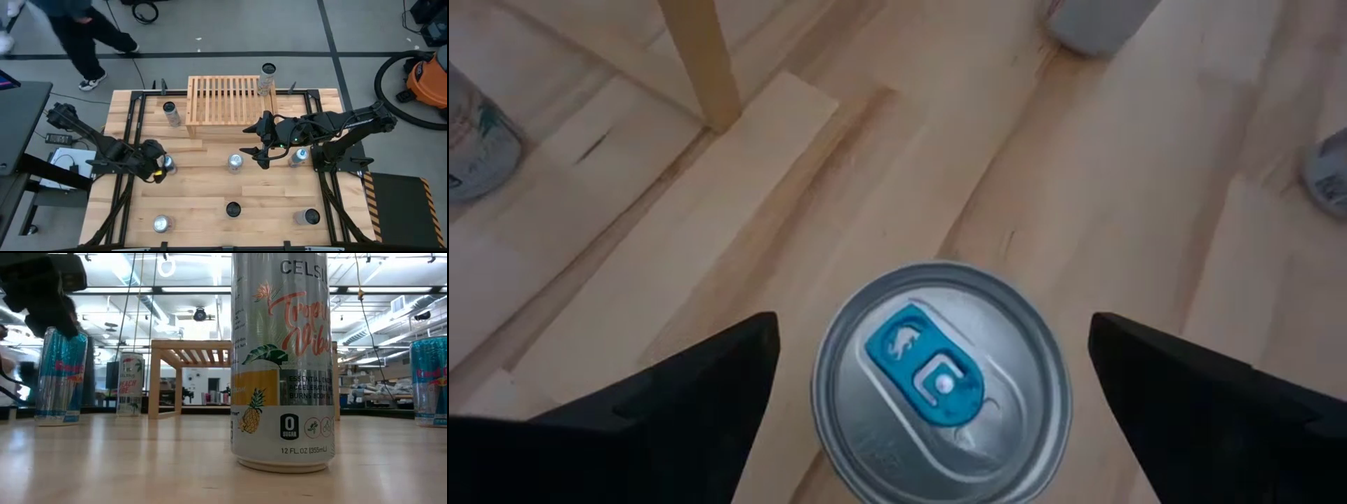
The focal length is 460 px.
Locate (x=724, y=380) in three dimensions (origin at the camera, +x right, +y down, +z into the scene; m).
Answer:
(-0.031, 0.022, 0.079)

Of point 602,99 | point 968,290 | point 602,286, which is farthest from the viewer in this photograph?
point 602,99

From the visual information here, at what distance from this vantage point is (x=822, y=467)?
0.666ft

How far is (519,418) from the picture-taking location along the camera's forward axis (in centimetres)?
19.3

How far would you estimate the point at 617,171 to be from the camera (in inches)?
9.22

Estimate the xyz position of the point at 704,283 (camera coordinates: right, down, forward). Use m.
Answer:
(-0.097, 0.013, 0.222)

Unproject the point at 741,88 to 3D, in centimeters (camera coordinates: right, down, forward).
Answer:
(-9.2, -9.7, 26.1)

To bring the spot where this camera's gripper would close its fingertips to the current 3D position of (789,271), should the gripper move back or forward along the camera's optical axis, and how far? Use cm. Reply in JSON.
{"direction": "forward", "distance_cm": 12.1}

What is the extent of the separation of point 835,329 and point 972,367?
0.029 m

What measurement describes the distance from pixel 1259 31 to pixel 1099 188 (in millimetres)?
208

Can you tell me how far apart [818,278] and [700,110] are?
0.115m

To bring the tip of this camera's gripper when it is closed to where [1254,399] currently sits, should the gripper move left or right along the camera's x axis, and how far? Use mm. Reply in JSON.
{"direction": "right", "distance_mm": 41}

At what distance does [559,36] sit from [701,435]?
0.288 m

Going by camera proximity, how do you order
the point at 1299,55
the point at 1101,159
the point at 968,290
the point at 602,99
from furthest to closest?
1. the point at 1299,55
2. the point at 1101,159
3. the point at 602,99
4. the point at 968,290

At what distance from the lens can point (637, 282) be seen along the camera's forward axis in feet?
0.715

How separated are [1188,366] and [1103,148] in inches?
9.30

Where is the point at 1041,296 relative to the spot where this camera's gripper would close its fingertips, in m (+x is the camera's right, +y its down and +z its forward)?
(0.066, 0.002, 0.135)

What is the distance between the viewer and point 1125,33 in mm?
285

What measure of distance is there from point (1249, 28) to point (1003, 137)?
0.232 meters

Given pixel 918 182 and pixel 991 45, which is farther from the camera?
pixel 991 45

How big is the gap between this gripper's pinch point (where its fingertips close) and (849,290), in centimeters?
12.7

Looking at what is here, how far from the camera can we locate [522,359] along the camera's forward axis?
0.657 feet

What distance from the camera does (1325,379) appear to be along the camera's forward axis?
9.94 inches

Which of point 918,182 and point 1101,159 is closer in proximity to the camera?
point 918,182

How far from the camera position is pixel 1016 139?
0.275 metres

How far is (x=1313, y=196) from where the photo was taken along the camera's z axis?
286 mm

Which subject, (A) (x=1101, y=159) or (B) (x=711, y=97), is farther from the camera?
(A) (x=1101, y=159)
